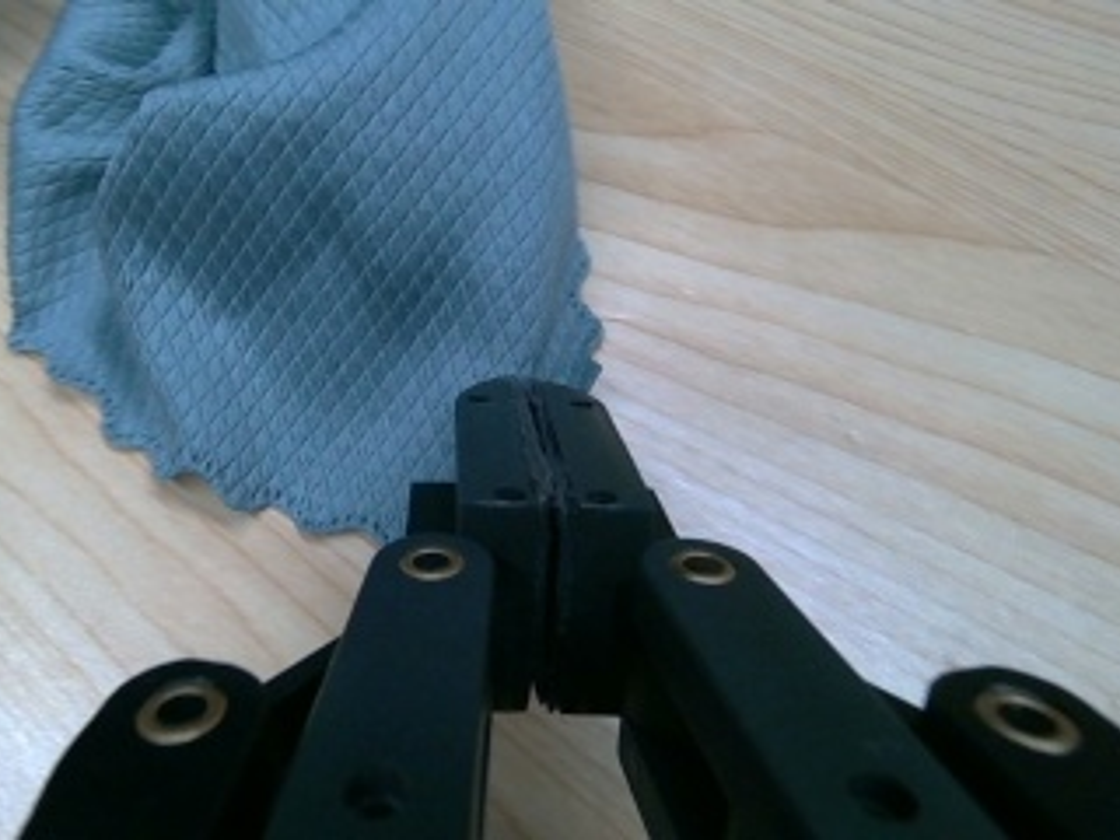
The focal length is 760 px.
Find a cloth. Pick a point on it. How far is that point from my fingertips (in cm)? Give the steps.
Where the fingertips would meet: at (521, 464), depth ≈ 11.2 cm
Cloth: at (299, 253), depth ≈ 9.6 cm
Ahead = object depth − fingertip depth = 9.6 − 11.2 = -1.6 cm
Right of the fingertips ≈ -2.9 cm
Down from the fingertips ≈ -2.7 cm
Distance = √(ahead² + right² + down²) = √((-1.6)² + (-2.9)² + (-2.7)²) = 4.3 cm
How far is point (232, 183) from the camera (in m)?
0.092
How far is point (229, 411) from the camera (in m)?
0.098
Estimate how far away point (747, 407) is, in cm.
12.1
